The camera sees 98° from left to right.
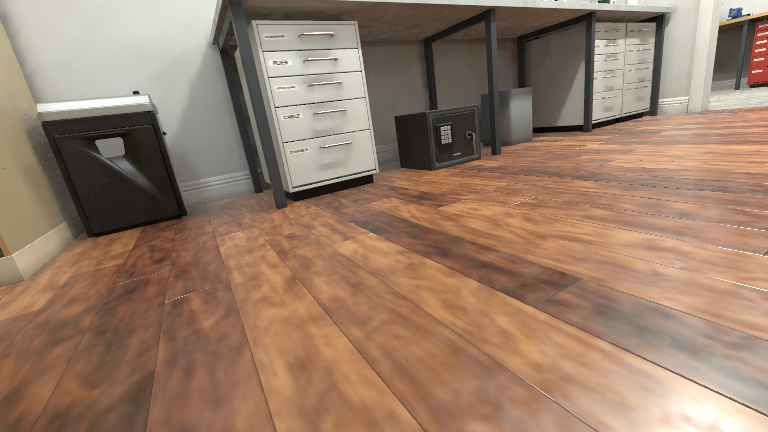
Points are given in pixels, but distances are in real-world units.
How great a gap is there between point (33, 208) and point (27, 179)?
10.8 centimetres

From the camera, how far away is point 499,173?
1.446m

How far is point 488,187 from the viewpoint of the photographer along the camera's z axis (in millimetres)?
1235

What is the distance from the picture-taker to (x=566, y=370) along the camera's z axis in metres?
0.375

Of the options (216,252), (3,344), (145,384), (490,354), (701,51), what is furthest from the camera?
(701,51)

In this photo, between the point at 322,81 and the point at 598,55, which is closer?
the point at 322,81

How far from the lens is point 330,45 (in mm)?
1401

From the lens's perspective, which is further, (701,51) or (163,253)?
(701,51)

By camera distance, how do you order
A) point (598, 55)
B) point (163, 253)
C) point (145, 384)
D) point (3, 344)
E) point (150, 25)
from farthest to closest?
point (598, 55) → point (150, 25) → point (163, 253) → point (3, 344) → point (145, 384)

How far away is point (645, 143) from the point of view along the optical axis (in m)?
1.645

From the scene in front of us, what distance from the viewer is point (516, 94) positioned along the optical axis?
2188mm

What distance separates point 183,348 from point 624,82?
3183mm

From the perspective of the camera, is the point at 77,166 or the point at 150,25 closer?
the point at 77,166

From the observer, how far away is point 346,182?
1.579m

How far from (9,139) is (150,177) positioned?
401 millimetres

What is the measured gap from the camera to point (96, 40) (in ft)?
4.784

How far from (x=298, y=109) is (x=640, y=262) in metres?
1.245

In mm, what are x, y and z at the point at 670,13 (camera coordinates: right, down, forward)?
(2227, -1574, 2602)

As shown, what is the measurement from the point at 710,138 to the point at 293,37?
1.902 metres

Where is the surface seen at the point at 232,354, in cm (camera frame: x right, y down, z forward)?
(-22.1, 20.2, 48.8)

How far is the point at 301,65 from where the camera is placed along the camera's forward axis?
4.453 ft

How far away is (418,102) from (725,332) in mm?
2150

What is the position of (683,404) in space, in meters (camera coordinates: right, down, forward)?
(0.284, 0.178, 0.317)
